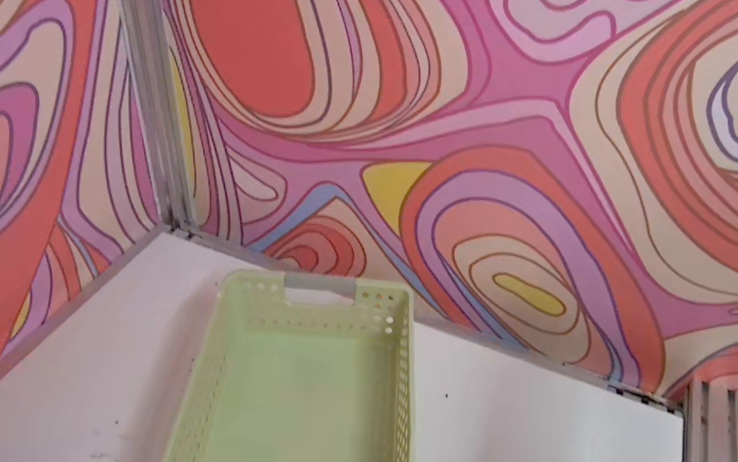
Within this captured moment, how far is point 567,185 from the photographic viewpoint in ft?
2.155

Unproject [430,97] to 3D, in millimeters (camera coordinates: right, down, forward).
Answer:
(69, -133, 674)

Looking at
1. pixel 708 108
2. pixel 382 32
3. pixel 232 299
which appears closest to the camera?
pixel 708 108

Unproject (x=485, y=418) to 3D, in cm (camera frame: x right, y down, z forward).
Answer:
(12.9, 19.3, 66.3)

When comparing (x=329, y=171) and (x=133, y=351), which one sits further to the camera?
(x=329, y=171)

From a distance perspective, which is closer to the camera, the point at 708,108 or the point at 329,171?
the point at 708,108

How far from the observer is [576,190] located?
2.149 ft

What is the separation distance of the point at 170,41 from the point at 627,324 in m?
0.642

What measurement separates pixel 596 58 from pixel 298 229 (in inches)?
17.59

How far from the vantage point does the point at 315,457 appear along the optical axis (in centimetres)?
61.3

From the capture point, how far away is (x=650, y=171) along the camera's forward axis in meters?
0.611

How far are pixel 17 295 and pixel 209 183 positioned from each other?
27.8 cm

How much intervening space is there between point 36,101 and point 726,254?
744 mm

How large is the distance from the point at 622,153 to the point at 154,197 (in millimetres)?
629

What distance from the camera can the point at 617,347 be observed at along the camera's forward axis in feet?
2.435

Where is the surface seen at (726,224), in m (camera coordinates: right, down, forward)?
(0.361, -0.005, 0.607)

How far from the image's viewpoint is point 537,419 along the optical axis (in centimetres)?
66.6

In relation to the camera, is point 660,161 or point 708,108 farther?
point 660,161

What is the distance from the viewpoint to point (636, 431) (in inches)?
25.98

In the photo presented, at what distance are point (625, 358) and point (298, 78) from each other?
505 millimetres

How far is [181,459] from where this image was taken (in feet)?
1.790

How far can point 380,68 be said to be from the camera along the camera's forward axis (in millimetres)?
683

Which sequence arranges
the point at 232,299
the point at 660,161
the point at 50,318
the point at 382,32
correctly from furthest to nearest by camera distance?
the point at 50,318, the point at 232,299, the point at 382,32, the point at 660,161
